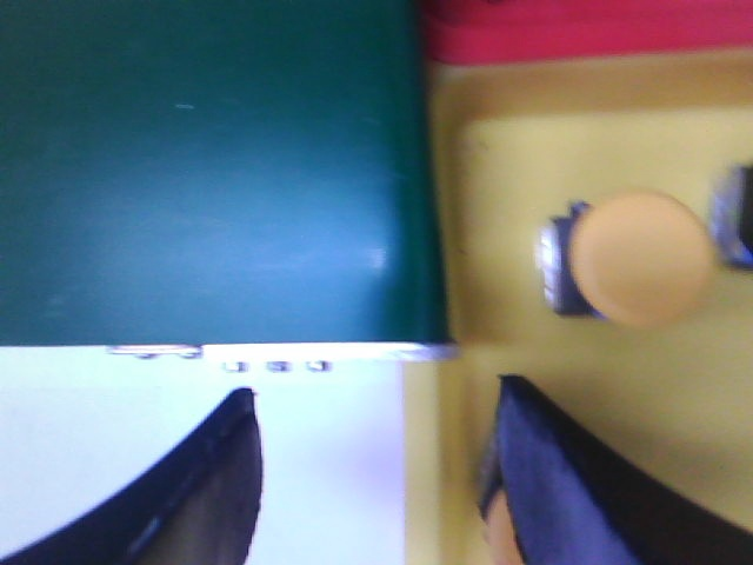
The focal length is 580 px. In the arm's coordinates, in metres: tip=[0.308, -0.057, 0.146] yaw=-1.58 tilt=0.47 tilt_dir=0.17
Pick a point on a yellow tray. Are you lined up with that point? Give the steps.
Yellow tray: at (532, 138)
Spot straight below the gripper: (411, 381)
Error right in the image ≈ 0.052 m
Error up in the image ≈ 0.098 m
Image right, in the arm's axes = (cos(yaw), sin(yaw)) = (cos(-1.58), sin(-1.58)) = (-0.009, -1.000)
Image up, in the arm's axes = (-sin(yaw), cos(yaw)) = (1.000, -0.009)
Move = error right * image right + error up * image up = 0.052 * (-0.009, -1.000) + 0.098 * (1.000, -0.009) = (0.098, -0.053) m
Target = tip + move = (0.308, -0.057) + (0.098, -0.053) = (0.406, -0.110) m
Distance to move = sqrt(0.098^2 + (-0.053)^2) = 0.111 m
Lined up (within 0.02 m)? 0.111 >= 0.02, so no
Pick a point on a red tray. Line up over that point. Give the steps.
Red tray: at (468, 32)
Spot straight below the gripper: (411, 381)
Error right in the image ≈ 0.025 m
Error up in the image ≈ 0.129 m
Image right, in the arm's axes = (cos(yaw), sin(yaw)) = (cos(-1.58), sin(-1.58)) = (-0.009, -1.000)
Image up, in the arm's axes = (-sin(yaw), cos(yaw)) = (1.000, -0.009)
Move = error right * image right + error up * image up = 0.025 * (-0.009, -1.000) + 0.129 * (1.000, -0.009) = (0.129, -0.026) m
Target = tip + move = (0.308, -0.057) + (0.129, -0.026) = (0.437, -0.083) m
Distance to move = sqrt(0.129^2 + (-0.026)^2) = 0.132 m
Already lined up (within 0.02 m)? 0.132 >= 0.02, so no
